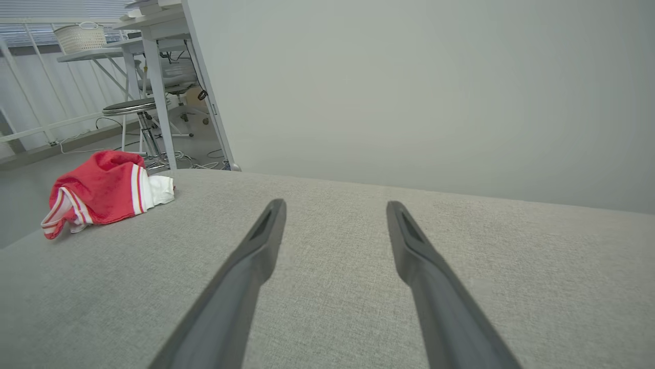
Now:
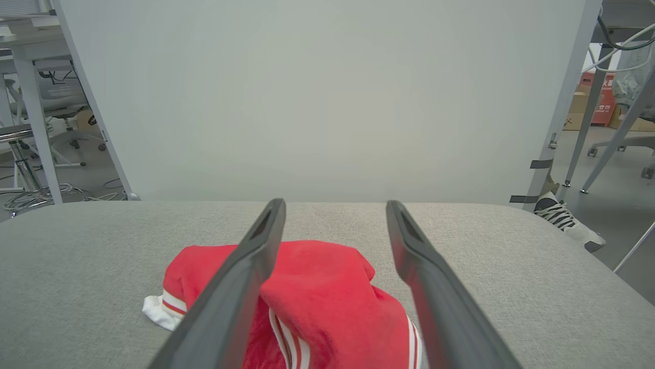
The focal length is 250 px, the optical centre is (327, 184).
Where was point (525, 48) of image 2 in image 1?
out of view
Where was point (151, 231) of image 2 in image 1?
[261, 205]
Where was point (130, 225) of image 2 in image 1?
[241, 197]
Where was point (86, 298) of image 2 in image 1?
[208, 267]
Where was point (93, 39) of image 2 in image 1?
[208, 15]
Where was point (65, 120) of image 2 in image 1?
[178, 96]
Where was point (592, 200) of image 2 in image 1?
out of view
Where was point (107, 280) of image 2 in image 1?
[227, 251]
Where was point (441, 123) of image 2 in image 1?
[608, 103]
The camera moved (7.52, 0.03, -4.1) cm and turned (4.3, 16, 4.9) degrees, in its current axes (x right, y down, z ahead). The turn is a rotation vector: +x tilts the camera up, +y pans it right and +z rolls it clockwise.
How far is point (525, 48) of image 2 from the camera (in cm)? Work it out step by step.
Match in image 1: out of view, so can't triangulate
Depth by eye ~ 47.9 cm
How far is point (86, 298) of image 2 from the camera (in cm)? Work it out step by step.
Match in image 1: (208, 267)
Lens distortion: too large to triangulate
Depth by eye ~ 27.1 cm
